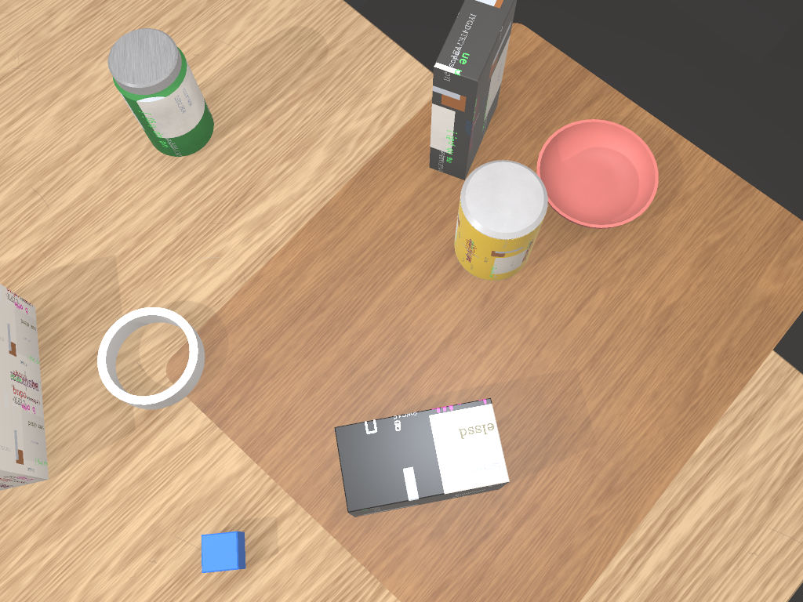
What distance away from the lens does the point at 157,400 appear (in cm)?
67.9

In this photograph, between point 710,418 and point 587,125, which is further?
point 587,125

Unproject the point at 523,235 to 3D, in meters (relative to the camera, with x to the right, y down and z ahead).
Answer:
(0.101, -0.054, 0.635)

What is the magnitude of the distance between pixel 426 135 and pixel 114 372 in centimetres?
38.4

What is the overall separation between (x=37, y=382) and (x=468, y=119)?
18.05 inches

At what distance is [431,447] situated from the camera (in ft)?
1.99

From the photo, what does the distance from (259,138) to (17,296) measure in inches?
10.92

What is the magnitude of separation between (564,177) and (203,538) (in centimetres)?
47.7

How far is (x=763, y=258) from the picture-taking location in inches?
29.09

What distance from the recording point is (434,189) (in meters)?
0.77

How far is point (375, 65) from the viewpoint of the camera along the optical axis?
2.673 feet

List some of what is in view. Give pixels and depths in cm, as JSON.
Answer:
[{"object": "can", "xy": [499, 219], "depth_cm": 63.6}, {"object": "box", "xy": [420, 458], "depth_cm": 60.4}]

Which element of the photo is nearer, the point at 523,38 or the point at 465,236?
the point at 465,236

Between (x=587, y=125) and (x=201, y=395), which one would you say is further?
(x=587, y=125)

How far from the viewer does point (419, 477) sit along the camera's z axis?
0.60m

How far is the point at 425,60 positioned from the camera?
1.59 m

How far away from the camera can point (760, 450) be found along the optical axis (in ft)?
2.24

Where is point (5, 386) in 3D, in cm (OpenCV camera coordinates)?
(-33.2, 7.2, 63.9)
